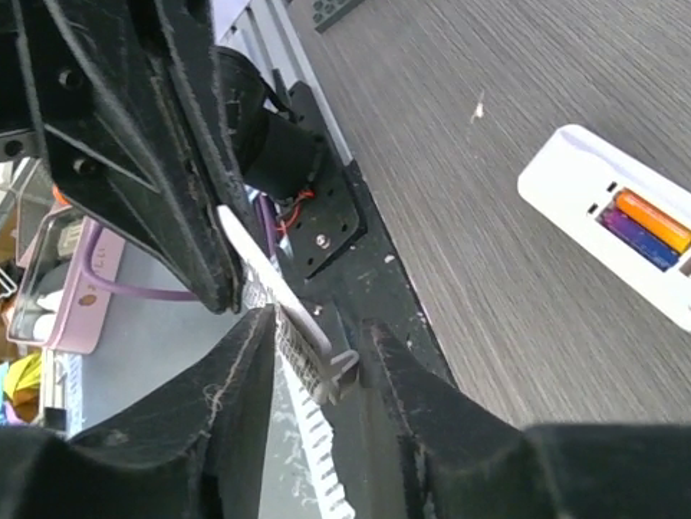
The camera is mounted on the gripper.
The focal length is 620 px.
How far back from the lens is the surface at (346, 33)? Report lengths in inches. 22.2in, roughly.
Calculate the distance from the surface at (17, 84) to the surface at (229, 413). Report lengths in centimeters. My estimate is 15.5cm.
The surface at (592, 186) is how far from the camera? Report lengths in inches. 12.4in from the camera.
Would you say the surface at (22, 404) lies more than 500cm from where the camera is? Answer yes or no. no
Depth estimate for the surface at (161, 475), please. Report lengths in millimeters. Approximately 44mm.
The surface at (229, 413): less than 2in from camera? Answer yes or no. no
